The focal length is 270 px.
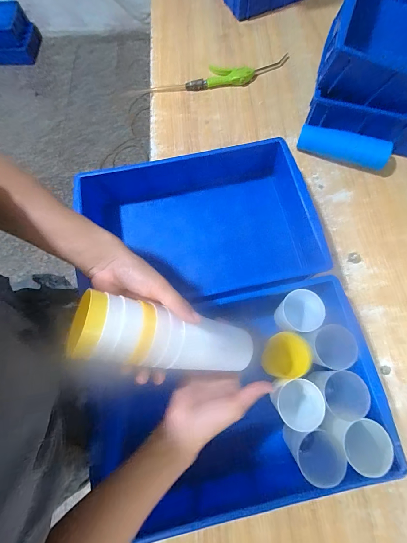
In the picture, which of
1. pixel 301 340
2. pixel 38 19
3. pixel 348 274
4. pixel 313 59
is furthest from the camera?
pixel 38 19

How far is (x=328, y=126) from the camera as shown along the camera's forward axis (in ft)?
1.875

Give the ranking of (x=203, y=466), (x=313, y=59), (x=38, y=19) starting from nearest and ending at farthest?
(x=203, y=466), (x=313, y=59), (x=38, y=19)

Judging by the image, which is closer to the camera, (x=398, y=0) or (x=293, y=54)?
(x=398, y=0)

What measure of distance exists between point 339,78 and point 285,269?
38.2 cm

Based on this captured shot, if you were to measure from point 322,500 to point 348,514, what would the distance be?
1.55 inches

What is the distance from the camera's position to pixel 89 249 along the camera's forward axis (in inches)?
11.58

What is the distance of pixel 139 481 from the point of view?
313 mm

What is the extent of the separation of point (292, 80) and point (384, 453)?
79.2 centimetres

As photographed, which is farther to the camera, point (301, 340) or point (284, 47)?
point (284, 47)

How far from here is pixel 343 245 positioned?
550mm

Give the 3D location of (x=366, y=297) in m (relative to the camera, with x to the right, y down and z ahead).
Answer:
(0.315, 0.046, 0.519)

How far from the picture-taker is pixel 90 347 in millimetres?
257

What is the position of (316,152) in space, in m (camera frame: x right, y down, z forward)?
(0.263, -0.278, 0.595)

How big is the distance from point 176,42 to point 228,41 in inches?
5.73

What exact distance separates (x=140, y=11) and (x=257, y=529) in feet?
7.401

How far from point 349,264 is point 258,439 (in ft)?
1.174

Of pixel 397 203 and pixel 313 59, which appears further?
pixel 313 59

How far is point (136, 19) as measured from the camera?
60.90 inches

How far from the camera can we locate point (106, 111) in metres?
1.560

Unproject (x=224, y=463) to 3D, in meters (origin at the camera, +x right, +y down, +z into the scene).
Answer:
(0.034, 0.286, 0.438)

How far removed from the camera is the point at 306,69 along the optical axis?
664 mm

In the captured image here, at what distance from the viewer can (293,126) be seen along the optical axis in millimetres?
611
